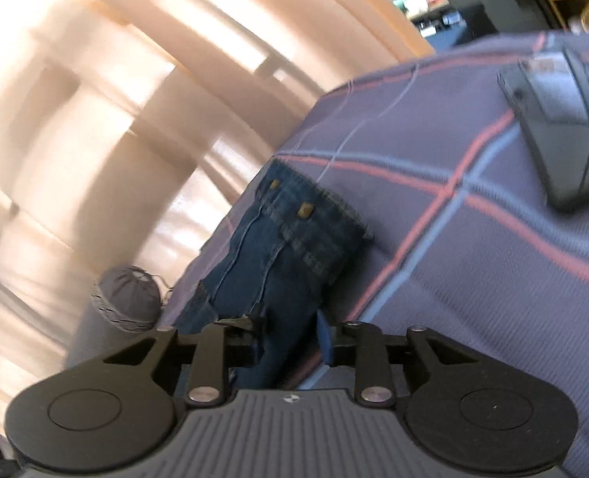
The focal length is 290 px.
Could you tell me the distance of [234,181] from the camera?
0.617 metres

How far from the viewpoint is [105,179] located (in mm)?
531

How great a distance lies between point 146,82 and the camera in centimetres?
45.7

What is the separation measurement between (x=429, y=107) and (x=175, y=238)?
57.0 centimetres

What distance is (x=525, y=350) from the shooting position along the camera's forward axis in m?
0.082

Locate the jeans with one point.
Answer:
[288, 250]

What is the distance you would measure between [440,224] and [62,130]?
69.9cm

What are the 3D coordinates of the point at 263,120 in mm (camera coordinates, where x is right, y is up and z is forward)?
(-64, 247, 577)

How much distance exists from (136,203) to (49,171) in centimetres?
24.0

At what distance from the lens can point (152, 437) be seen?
0.040m

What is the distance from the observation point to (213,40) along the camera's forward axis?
501 mm

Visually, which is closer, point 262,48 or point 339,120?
point 339,120

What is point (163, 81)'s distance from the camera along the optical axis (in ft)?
1.538

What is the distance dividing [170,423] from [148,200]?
0.623 m

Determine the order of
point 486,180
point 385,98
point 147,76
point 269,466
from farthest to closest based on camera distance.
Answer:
1. point 147,76
2. point 385,98
3. point 486,180
4. point 269,466

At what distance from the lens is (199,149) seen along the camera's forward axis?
1.846 feet

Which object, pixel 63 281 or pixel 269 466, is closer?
pixel 269 466

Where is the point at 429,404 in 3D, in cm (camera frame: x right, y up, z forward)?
(2.9, -3.5, 5.0)
